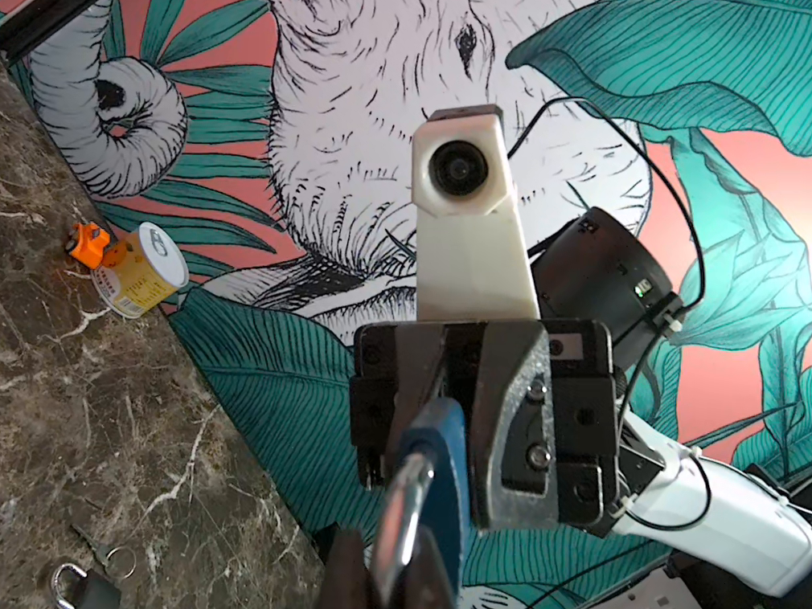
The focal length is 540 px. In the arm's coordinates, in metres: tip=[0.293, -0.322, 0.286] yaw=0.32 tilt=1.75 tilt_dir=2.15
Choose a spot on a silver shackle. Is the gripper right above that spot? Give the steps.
Silver shackle: pixel (407, 509)
Going straight down, the gripper lands: below the image
Gap right in the image ≈ -0.006 m
Gap up in the image ≈ -0.002 m
Image right, in the arm's axes = (cos(yaw), sin(yaw)) = (cos(0.32), sin(0.32)) = (0.949, 0.315)
Image up, in the arm's axes = (-sin(yaw), cos(yaw)) = (-0.315, 0.949)
Move = gap right × image right + gap up × image up = -0.006 × (0.949, 0.315) + (-0.002) × (-0.315, 0.949) = (-0.005, -0.004) m
Goal = tip + move = (0.293, -0.322) + (-0.005, -0.004) = (0.288, -0.326) m
Distance to move = √((-0.005)² + (-0.004)²) = 0.006 m
Lined up (within 0.02 m)? 0.006 < 0.02, so yes
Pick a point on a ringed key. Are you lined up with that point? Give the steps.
Ringed key: pixel (111, 552)
Going straight down, the gripper lands: below the image
Gap right in the image ≈ 0.049 m
Gap up in the image ≈ 0.271 m
Image right, in the arm's axes = (cos(yaw), sin(yaw)) = (cos(0.32), sin(0.32)) = (0.949, 0.315)
Image up, in the arm's axes = (-sin(yaw), cos(yaw)) = (-0.315, 0.949)
Move = gap right × image right + gap up × image up = 0.049 × (0.949, 0.315) + 0.271 × (-0.315, 0.949) = (-0.039, 0.273) m
Goal = tip + move = (0.293, -0.322) + (-0.039, 0.273) = (0.254, -0.049) m
Distance to move = √((-0.039)² + 0.273²) = 0.276 m
Lined up (within 0.02 m)? 0.276 ≥ 0.02, so no
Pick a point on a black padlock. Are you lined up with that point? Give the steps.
Black padlock: pixel (85, 602)
Going straight down, the gripper lands: below the image
Gap right in the image ≈ 0.050 m
Gap up in the image ≈ 0.225 m
Image right, in the arm's axes = (cos(yaw), sin(yaw)) = (cos(0.32), sin(0.32)) = (0.949, 0.315)
Image up, in the arm's axes = (-sin(yaw), cos(yaw)) = (-0.315, 0.949)
Move = gap right × image right + gap up × image up = 0.050 × (0.949, 0.315) + 0.225 × (-0.315, 0.949) = (-0.023, 0.229) m
Goal = tip + move = (0.293, -0.322) + (-0.023, 0.229) = (0.270, -0.093) m
Distance to move = √((-0.023)² + 0.229²) = 0.230 m
Lined up (within 0.02 m)? 0.230 ≥ 0.02, so no
